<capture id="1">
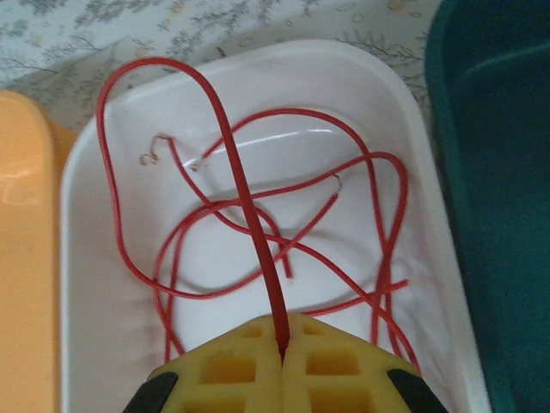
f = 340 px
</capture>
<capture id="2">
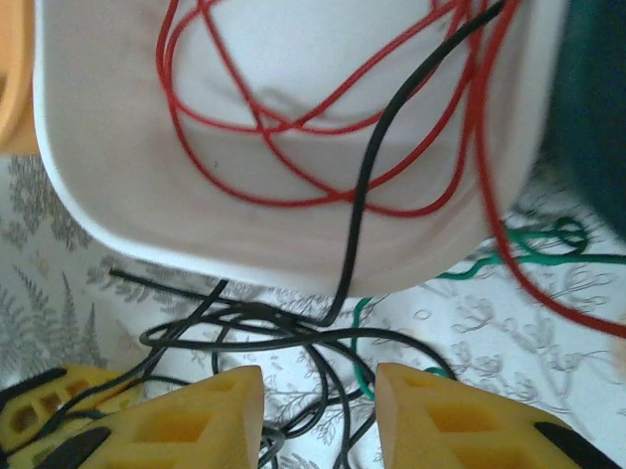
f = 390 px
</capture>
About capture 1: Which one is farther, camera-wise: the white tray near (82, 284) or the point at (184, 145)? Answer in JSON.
{"estimate": "point at (184, 145)"}

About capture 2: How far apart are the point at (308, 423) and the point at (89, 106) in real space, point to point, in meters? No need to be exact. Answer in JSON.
{"estimate_m": 0.17}

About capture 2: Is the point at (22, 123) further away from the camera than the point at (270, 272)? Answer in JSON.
{"estimate": true}

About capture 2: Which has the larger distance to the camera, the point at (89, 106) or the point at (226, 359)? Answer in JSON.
{"estimate": "point at (226, 359)"}

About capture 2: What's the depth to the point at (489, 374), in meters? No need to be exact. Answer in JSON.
{"estimate_m": 0.16}

